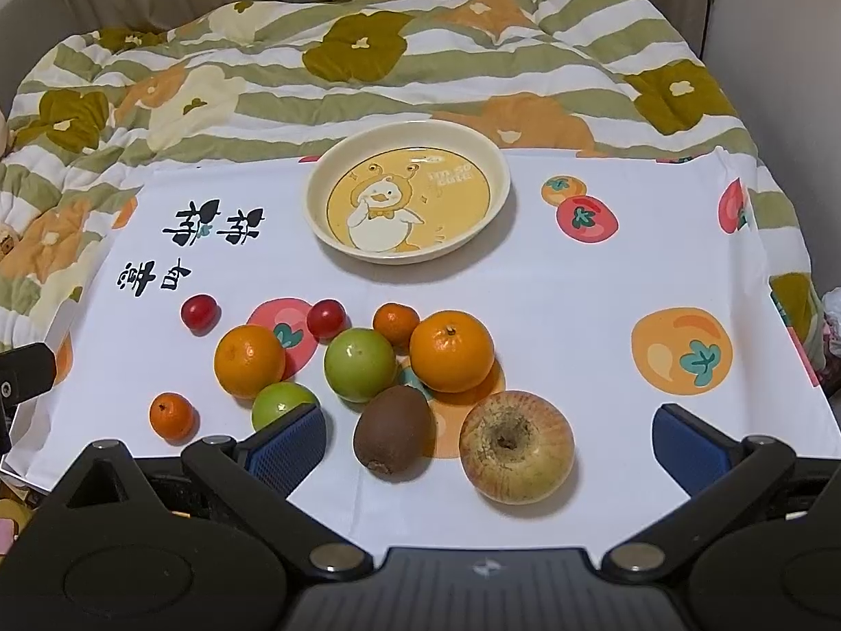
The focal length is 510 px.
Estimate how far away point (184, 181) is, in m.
0.543
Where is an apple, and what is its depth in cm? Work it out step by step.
Location: (360, 362)
Opposite edges: (329, 384), (389, 343)
Apparent span = √((389 - 329)² + (384 - 343)²) = 73 px
Actual span ≈ 5.3 cm
Distance from the camera = focal length · actual span / apparent span = 510 · 5.3 / 73 = 37.0 cm
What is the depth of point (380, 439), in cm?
32.0
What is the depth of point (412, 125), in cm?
53.2
